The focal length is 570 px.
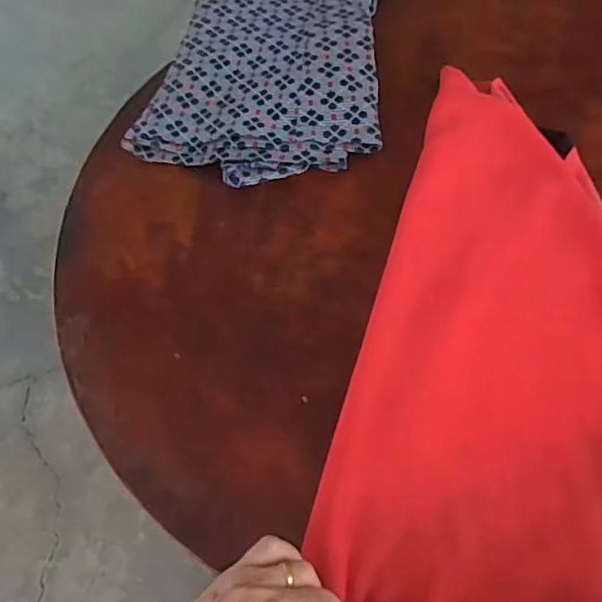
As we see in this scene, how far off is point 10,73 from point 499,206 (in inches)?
64.72

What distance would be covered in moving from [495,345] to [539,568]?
6.53 inches

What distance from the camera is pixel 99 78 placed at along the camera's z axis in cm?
164.4

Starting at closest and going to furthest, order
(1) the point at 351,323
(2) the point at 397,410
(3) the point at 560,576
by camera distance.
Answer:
(3) the point at 560,576 → (2) the point at 397,410 → (1) the point at 351,323

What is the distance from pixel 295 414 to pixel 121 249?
0.827 feet

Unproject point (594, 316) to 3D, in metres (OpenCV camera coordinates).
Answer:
(0.242, 0.013, 0.466)

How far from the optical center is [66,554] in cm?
97.9

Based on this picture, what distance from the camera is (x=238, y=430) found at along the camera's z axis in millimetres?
464

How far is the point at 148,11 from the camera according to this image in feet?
5.944

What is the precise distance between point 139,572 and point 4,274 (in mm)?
746

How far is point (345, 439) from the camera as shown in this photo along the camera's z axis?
1.442 ft

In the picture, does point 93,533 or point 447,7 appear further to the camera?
point 93,533

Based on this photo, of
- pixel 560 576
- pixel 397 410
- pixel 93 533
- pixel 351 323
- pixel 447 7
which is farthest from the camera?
pixel 93 533

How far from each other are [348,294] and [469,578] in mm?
246

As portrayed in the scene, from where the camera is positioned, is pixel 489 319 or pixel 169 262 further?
pixel 169 262

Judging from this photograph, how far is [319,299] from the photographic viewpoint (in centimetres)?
52.3

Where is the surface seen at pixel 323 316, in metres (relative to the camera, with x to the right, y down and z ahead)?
(0.020, 0.014, 0.513)

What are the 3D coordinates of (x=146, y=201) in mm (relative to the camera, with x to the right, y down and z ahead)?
(-164, -105, 615)

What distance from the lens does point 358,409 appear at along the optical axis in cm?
44.9

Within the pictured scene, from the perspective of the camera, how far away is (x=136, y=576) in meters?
0.951

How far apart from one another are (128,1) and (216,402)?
1793 millimetres

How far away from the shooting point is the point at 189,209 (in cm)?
60.4

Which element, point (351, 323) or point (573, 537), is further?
point (351, 323)
